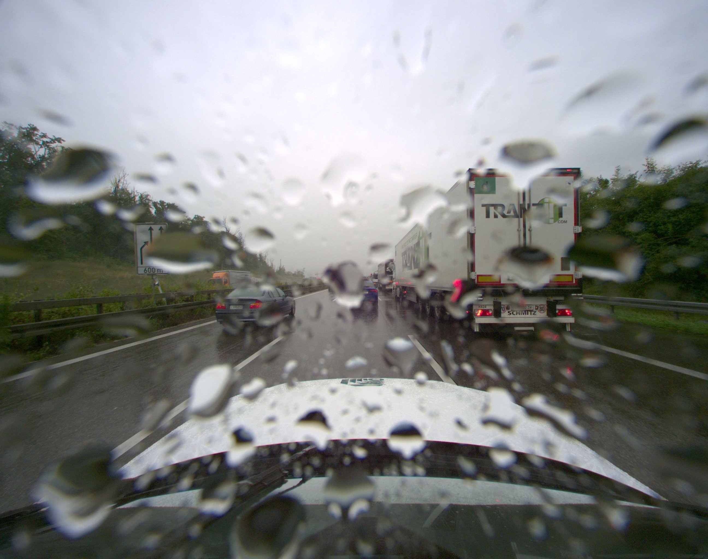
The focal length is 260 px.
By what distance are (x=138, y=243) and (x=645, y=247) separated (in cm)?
2068

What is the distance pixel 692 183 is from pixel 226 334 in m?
18.8

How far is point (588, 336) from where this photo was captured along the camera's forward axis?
5797 mm

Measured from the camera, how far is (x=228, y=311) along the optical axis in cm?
778

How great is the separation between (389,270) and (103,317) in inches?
1030

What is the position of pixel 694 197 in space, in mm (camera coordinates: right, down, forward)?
(13666, -3229, 10802)

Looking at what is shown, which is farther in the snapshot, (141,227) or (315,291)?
(315,291)

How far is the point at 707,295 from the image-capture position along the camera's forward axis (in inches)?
396

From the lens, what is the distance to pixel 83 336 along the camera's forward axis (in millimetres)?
6762

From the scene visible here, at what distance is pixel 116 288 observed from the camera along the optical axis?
9862 mm

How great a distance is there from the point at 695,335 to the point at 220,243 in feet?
51.5

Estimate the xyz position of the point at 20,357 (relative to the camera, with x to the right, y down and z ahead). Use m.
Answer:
(-7.12, 1.64, 5.57)

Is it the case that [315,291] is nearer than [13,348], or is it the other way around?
[13,348]

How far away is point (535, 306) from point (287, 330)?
6.65 metres

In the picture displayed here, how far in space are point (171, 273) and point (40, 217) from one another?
53.7m

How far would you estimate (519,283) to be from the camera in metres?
6.01

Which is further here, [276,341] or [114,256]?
[114,256]

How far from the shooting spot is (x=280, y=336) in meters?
7.26

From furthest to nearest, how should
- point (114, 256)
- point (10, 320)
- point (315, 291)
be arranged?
point (315, 291)
point (114, 256)
point (10, 320)

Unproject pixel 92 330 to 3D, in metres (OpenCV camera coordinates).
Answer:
(-8.01, 1.56, 7.97)

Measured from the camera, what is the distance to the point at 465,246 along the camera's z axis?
19.2 ft

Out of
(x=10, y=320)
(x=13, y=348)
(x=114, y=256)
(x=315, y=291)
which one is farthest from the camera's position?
(x=315, y=291)

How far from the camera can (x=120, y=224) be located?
9866 millimetres
